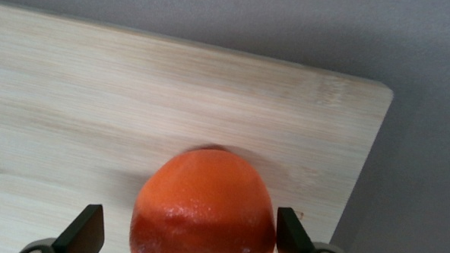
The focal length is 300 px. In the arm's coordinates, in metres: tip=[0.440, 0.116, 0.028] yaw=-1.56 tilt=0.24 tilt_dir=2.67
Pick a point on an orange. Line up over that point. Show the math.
Orange: at (203, 215)
Where the gripper would land: (190, 223)
Offset right in the picture ~ 0.011 m
Offset up in the picture ~ 0.025 m
Picture right, in the arm's axes = (cos(yaw), sin(yaw)) = (cos(-1.56), sin(-1.56)) = (0.011, -1.000)
Picture up, in the arm's axes = (-sin(yaw), cos(yaw)) = (1.000, 0.011)
Move = offset right * picture right + offset up * picture up = 0.011 * (0.011, -1.000) + 0.025 * (1.000, 0.011) = (0.025, -0.011) m
Goal = tip + move = (0.440, 0.116) + (0.025, -0.011) = (0.465, 0.105) m
Distance to move = sqrt(0.025**2 + (-0.011)**2) = 0.027 m
Lined up before the move (within 0.02 m)? 0.027 >= 0.02, so no
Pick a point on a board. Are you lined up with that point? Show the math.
Board: at (115, 101)
Where the gripper would land: (190, 223)
Offset right in the picture ~ -0.045 m
Offset up in the picture ~ 0.064 m
Picture right, in the arm's axes = (cos(yaw), sin(yaw)) = (cos(-1.56), sin(-1.56)) = (0.011, -1.000)
Picture up, in the arm's axes = (-sin(yaw), cos(yaw)) = (1.000, 0.011)
Move = offset right * picture right + offset up * picture up = -0.045 * (0.011, -1.000) + 0.064 * (1.000, 0.011) = (0.064, 0.046) m
Goal = tip + move = (0.440, 0.116) + (0.064, 0.046) = (0.504, 0.162) m
Distance to move = sqrt(0.064**2 + 0.046**2) = 0.079 m
Lined up (within 0.02 m)? 0.079 >= 0.02, so no
